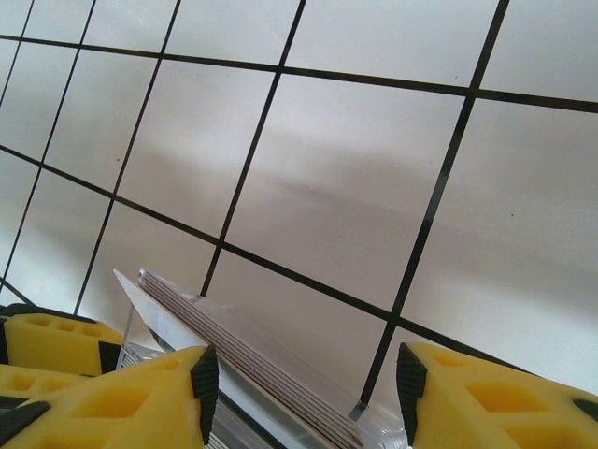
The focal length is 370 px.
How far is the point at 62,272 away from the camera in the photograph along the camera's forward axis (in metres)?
0.265

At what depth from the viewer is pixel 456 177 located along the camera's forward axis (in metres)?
0.151

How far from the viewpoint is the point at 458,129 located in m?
0.153

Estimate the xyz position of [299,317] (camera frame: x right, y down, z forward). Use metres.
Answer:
(0.000, 0.042, 0.175)

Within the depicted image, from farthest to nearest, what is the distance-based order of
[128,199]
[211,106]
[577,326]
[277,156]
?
[128,199], [211,106], [277,156], [577,326]

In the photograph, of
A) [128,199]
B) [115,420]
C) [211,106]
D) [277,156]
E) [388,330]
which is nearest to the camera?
[115,420]

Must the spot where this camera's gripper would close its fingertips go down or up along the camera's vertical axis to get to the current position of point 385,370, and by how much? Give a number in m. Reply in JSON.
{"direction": "down", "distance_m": 0.025}

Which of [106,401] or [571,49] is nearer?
[106,401]

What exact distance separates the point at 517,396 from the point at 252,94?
0.186 m

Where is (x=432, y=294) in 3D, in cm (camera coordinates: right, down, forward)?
(5.4, 2.7, 14.9)

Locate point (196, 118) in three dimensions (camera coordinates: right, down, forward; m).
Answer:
(-0.062, -0.067, 0.223)

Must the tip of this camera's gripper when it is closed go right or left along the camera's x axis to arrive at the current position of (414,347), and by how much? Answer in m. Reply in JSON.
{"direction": "right", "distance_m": 0.025}

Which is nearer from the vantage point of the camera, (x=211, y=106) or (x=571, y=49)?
(x=571, y=49)

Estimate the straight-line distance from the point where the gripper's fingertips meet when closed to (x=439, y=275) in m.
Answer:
0.080

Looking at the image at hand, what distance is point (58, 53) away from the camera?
30.9 centimetres

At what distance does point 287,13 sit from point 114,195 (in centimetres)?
16.0

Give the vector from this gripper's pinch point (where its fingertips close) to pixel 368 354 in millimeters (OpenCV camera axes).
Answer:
(28, 19, 65)

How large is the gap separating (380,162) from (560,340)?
96mm

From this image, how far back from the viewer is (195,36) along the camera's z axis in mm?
234

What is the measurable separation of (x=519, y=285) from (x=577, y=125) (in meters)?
0.062

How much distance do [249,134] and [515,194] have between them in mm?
133

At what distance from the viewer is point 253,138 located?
20.2cm

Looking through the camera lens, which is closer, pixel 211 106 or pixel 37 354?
pixel 37 354

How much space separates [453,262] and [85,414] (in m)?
0.131

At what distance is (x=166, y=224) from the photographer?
223 mm

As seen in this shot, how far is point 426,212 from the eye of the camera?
6.10 inches

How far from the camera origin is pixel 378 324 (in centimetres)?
15.8
